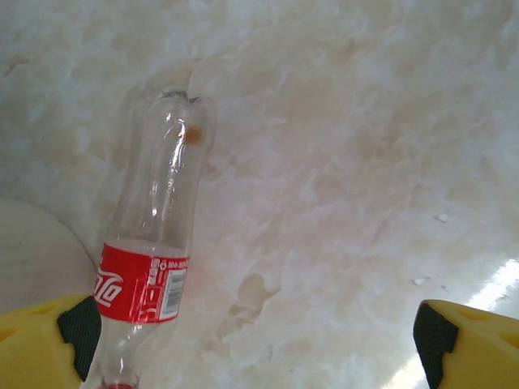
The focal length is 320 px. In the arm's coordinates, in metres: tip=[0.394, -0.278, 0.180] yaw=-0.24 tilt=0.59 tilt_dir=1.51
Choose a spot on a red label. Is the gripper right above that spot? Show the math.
Red label: pixel (138, 289)
Spot straight below the gripper: (279, 265)
Gap right in the image ~ -0.089 m
Gap up in the image ~ -0.012 m
Image right, in the arm's axes = (cos(yaw), sin(yaw)) = (cos(-0.24), sin(-0.24)) = (0.971, -0.238)
Image up, in the arm's axes = (-sin(yaw), cos(yaw)) = (0.238, 0.971)
Move = gap right * image right + gap up * image up = -0.089 * (0.971, -0.238) + (-0.012) * (0.238, 0.971) = (-0.089, 0.010) m
Goal = tip + move = (0.394, -0.278) + (-0.089, 0.010) = (0.305, -0.268) m
Length of the move = sqrt((-0.089)**2 + 0.010**2) = 0.090 m
Lined up (within 0.02 m)? 0.090 >= 0.02, so no
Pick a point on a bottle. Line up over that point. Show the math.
Bottle: pixel (147, 250)
Spot straight below the gripper: (279, 265)
Gap right in the image ~ -0.085 m
Gap up in the image ~ 0.013 m
Image right, in the arm's axes = (cos(yaw), sin(yaw)) = (cos(-0.24), sin(-0.24)) = (0.971, -0.238)
Image up, in the arm's axes = (-sin(yaw), cos(yaw)) = (0.238, 0.971)
Move = gap right * image right + gap up * image up = -0.085 * (0.971, -0.238) + 0.013 * (0.238, 0.971) = (-0.079, 0.033) m
Goal = tip + move = (0.394, -0.278) + (-0.079, 0.033) = (0.315, -0.245) m
Length of the move = sqrt((-0.079)**2 + 0.033**2) = 0.086 m
Lined up to begin with (within 0.02 m)? 0.086 >= 0.02, so no
